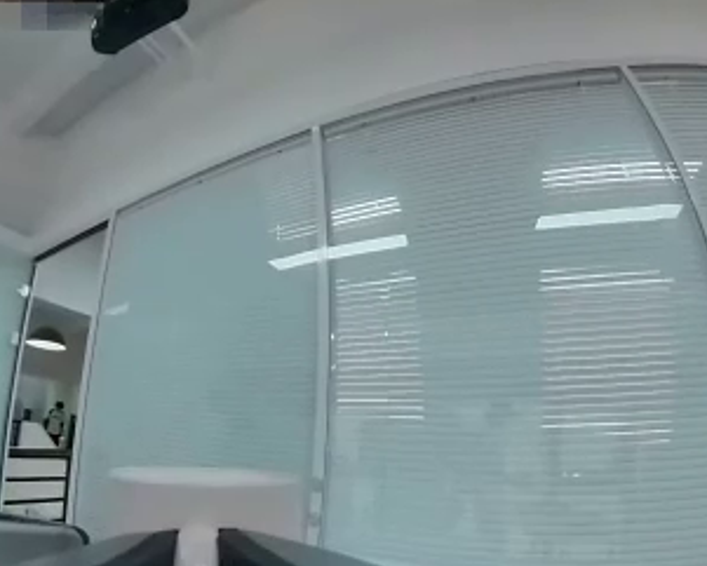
**Question:** What is the depth value of the spot at (x=172, y=81)?
**Answer:** 1.99 m

**Question:** If I'm looking through this camera, how far away is the spot at (x=10, y=210)?
**Answer:** 1.87 m

**Question:** What's farther from the viewpoint: the spot at (x=12, y=468) or the spot at (x=325, y=261)?
**Answer:** The spot at (x=12, y=468)

**Question:** Check if the spot at (x=205, y=151) is closer to camera than the spot at (x=384, y=412).
**Answer:** No

**Question:** Please compute the straight-line distance between the spot at (x=325, y=261) and the spot at (x=205, y=151).
**Answer:** 0.92 m

**Question:** does the spot at (x=391, y=362) exceed 2 m in distance from the camera
**Answer:** No

**Question:** Can you estimate how far the spot at (x=172, y=81) is from the spot at (x=384, y=412)?
**Answer:** 2.27 m

